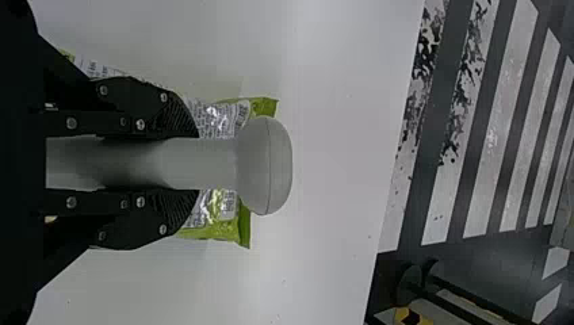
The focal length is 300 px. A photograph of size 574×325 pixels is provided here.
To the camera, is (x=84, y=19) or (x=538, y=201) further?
(x=538, y=201)

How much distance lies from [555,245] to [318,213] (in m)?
6.22

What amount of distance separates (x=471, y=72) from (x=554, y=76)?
2.16 metres

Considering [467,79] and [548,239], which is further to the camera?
[548,239]

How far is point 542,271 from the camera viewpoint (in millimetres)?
4873

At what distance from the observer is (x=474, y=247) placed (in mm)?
2886

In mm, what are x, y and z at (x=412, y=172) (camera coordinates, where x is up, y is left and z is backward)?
(-77, -810, -1972)

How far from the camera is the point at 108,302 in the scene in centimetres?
28.6

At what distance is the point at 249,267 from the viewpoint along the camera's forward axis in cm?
38.0

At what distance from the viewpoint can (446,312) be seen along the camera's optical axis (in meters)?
2.17

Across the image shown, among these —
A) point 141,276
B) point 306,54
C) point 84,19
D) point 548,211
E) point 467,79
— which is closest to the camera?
point 84,19

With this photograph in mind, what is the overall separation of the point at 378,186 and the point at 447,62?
6.211ft

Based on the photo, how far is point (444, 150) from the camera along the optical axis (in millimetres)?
2195

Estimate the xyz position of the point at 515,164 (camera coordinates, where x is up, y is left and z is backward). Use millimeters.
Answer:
(-36, -2435, -3177)

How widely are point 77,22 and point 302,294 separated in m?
0.43

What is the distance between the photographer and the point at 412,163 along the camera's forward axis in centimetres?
195.3

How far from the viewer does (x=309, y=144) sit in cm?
40.5

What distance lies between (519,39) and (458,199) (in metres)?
1.59

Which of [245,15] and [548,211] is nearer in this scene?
[245,15]

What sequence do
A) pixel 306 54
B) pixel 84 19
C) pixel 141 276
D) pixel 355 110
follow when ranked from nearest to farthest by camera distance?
pixel 84 19
pixel 141 276
pixel 306 54
pixel 355 110

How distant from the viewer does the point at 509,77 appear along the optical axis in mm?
2688

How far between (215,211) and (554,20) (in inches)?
170.53

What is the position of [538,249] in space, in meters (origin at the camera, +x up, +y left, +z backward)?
(-1.354, -3.759, -4.448)
